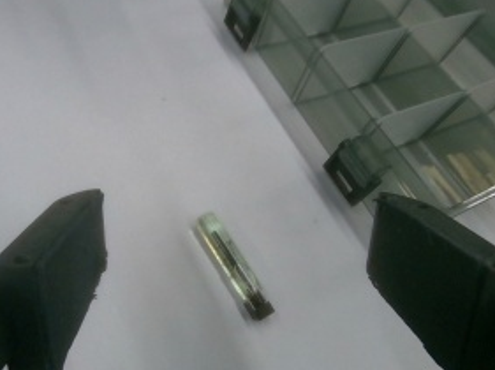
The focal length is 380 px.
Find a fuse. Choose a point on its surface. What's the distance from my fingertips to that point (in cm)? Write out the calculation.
Where the fingertips would meet: pixel (232, 209), depth ~ 11.2 cm
Fuse: pixel (235, 265), depth ~ 16.9 cm
Forward = object depth - fingertip depth = 16.9 - 11.2 = 5.7 cm
Right of the fingertips ~ 0.6 cm
Down from the fingertips ~ 2.8 cm
Total distance = sqrt(forward**2 + right**2 + down**2) = sqrt(5.7**2 + 0.6**2 + 2.8**2) = 6.4 cm
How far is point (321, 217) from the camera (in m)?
0.195
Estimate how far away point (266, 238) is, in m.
0.184
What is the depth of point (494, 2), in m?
0.317
